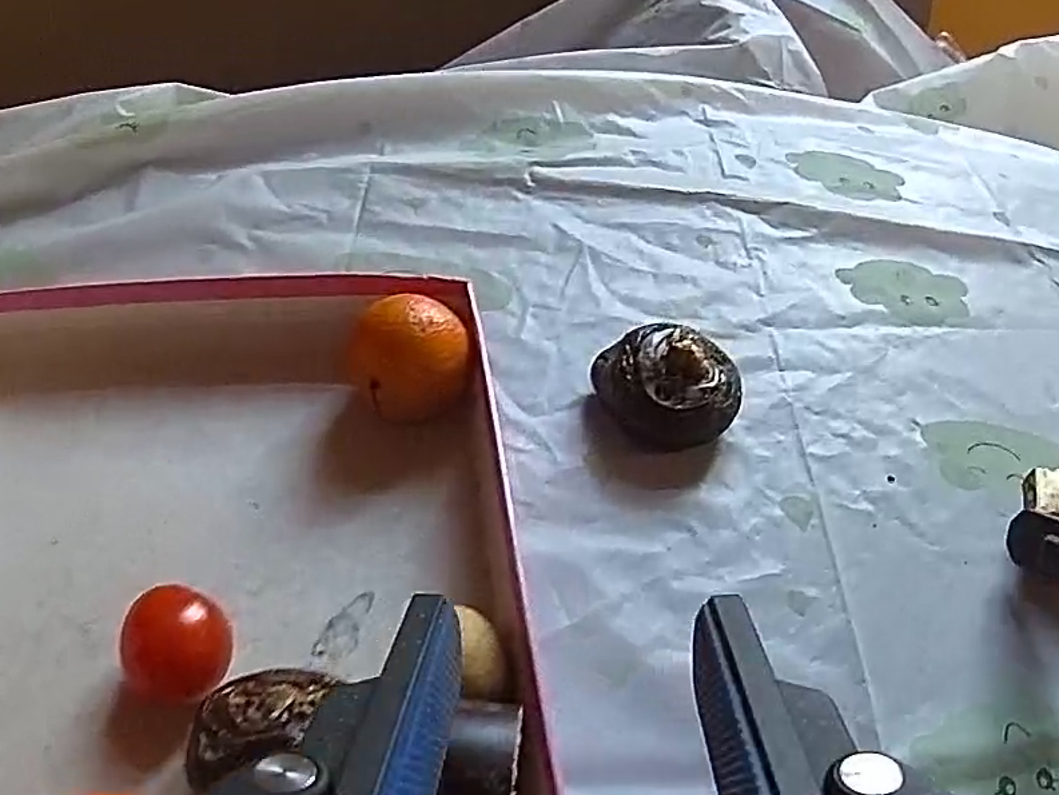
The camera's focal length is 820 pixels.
- From the viewpoint of someone standing in front of the camera but facing away from the lens, on which side, right or left, does the red tomato @ (x=174, y=638) sit relative to the mottled dark fruit @ (x=663, y=378)?
- Left
- Does reaching the red tomato @ (x=174, y=638) with the camera take a longer move than reaching the mottled dark fruit @ (x=663, y=378)?
- No
- If this photo were rotated 180 degrees, would the red tomato @ (x=174, y=638) end up to the left or right of the mottled dark fruit @ (x=663, y=378)?
- Right
- If the centre marker had to be moved to sit on the pink-walled box @ (x=84, y=445), should the marker go left or right?
- Left
- If the camera may only move in a straight line, which of the mottled dark fruit @ (x=663, y=378) or the red tomato @ (x=174, y=638) is the longer trip to bump?
- The mottled dark fruit
